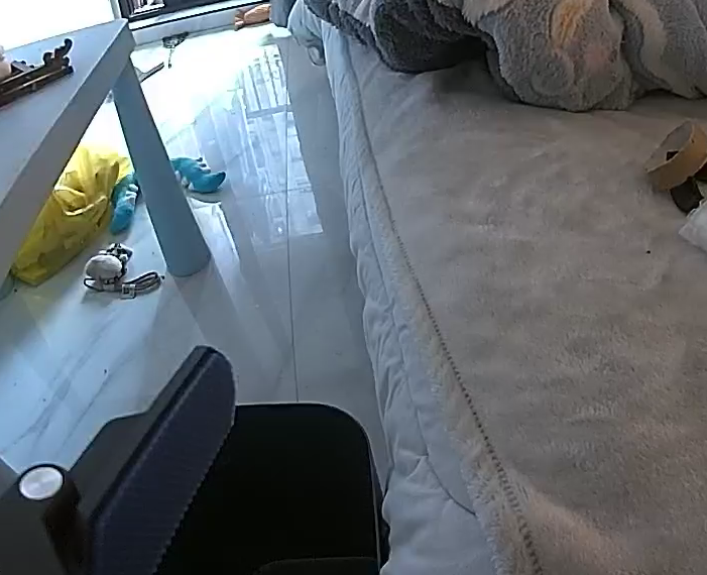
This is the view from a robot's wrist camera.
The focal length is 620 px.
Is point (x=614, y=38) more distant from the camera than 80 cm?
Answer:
no
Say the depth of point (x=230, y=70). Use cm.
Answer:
Depth: 182.6 cm.
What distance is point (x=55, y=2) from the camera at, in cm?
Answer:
The camera is 167.1 cm from point (x=55, y=2).
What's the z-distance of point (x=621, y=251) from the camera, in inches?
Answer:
It's roughly 12.5 in from the lens.
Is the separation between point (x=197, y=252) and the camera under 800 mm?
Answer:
no
